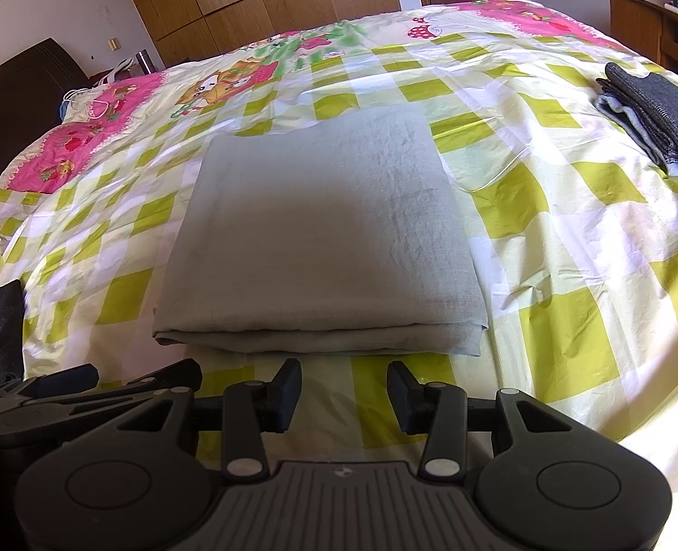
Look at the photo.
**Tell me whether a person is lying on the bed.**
No, nobody is there.

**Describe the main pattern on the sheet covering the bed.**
The sheet has a checked pattern of yellow-green and white squares.

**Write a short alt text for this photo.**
A robot gripper faces a folded grey cloth lying on a brightly patterned bed.

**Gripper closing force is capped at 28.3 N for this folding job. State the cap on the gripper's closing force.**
The gripper's closing force is capped at 28.3 N.

**How far off is pixel (x=329, y=36) from the checked bed seen at (x=565, y=256)? Reply in plain English.**
approx 83.3 centimeters

